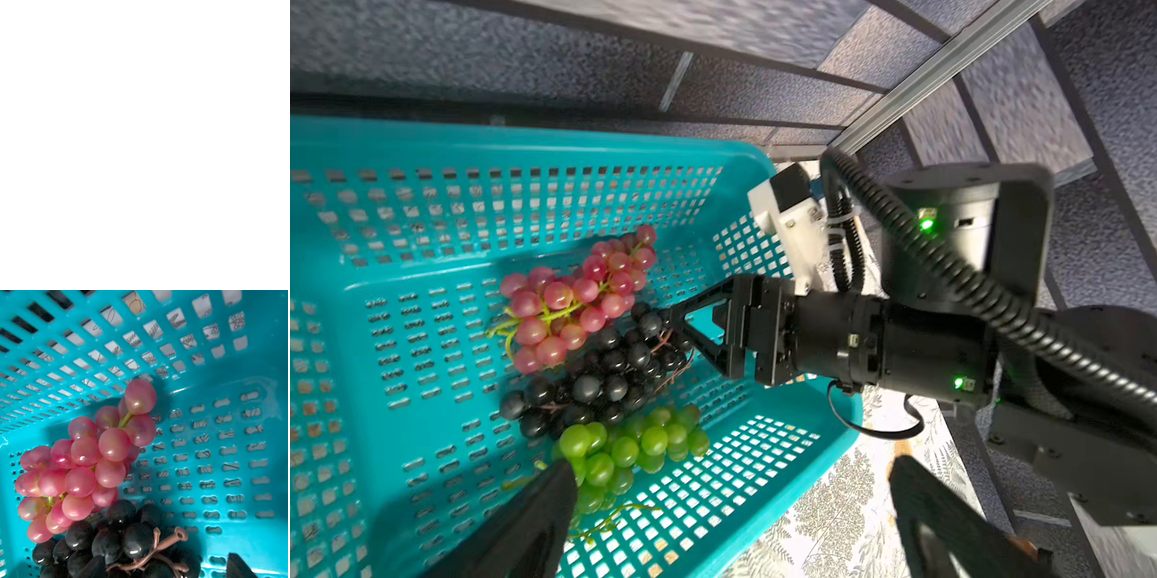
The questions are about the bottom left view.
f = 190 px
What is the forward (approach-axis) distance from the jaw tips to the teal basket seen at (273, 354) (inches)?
2.1 inches
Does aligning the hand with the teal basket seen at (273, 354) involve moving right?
yes
